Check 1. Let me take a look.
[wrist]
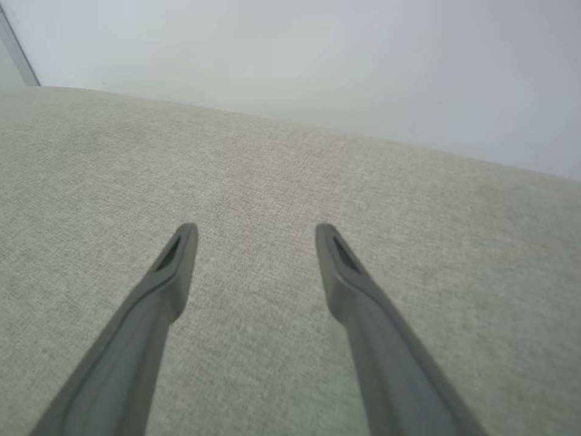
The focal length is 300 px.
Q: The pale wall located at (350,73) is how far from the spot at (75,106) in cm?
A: 35.8 cm
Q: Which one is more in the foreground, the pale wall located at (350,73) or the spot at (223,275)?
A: the spot at (223,275)
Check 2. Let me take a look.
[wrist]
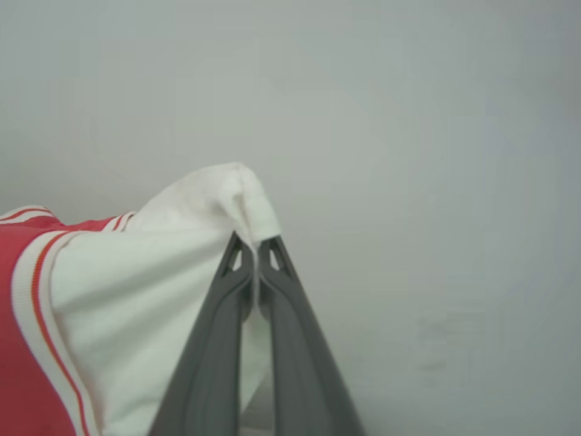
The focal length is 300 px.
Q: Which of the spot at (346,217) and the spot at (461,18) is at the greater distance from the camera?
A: the spot at (346,217)
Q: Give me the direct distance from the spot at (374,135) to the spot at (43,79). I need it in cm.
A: 41.0 cm
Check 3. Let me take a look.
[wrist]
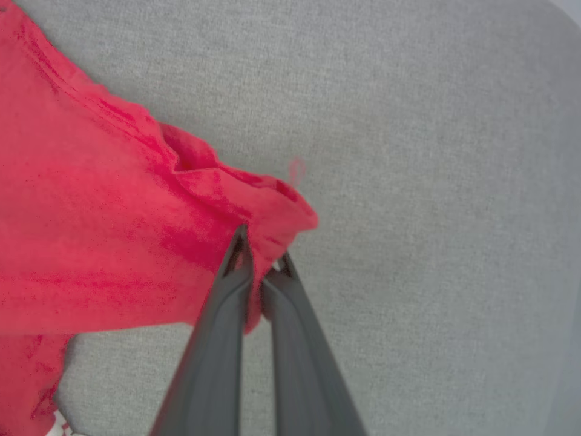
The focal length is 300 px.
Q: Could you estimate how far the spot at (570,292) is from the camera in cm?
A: 26.5 cm
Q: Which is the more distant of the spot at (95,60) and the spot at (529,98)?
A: the spot at (529,98)
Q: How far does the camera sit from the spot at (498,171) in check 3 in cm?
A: 25.4 cm
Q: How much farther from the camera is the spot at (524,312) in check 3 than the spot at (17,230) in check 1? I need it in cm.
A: 9.6 cm
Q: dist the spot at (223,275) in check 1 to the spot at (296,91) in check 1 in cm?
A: 38.3 cm
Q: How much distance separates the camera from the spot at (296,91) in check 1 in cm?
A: 45.5 cm
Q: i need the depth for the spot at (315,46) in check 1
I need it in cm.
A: 40.5 cm
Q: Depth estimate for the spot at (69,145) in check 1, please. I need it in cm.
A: 24.2 cm
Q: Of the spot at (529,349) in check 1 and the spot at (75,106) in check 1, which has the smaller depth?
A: the spot at (529,349) in check 1
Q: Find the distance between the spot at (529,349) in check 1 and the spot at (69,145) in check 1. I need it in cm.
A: 34.1 cm
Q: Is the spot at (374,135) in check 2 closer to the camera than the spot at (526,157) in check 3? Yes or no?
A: no
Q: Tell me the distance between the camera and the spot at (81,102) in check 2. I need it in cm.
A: 32.6 cm
